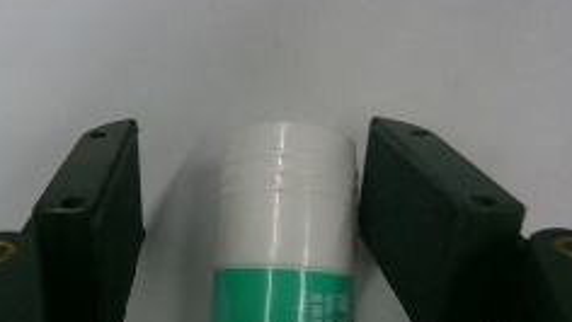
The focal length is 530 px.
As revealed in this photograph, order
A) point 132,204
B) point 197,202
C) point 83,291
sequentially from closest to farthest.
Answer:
point 83,291
point 132,204
point 197,202

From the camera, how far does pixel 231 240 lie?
9.2 cm

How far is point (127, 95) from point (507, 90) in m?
0.087

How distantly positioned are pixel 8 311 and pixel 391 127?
70 mm

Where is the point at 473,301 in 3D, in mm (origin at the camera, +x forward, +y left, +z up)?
(78, -26, -20)

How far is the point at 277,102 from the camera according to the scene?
0.123 meters

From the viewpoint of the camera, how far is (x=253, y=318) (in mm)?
85

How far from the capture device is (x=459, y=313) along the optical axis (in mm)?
79

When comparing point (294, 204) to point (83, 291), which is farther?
point (294, 204)

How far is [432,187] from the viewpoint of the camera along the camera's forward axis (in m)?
0.081

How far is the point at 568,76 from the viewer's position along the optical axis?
129 millimetres

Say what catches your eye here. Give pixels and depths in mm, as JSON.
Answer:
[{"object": "green-and-white glue stick", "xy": [284, 294], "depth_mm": 86}]

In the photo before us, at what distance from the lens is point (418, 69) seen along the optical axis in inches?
5.02

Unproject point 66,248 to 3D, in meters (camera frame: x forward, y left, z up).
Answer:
(0.069, 0.030, -0.012)

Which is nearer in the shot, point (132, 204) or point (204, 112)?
point (132, 204)

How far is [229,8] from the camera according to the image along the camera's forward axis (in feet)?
0.425
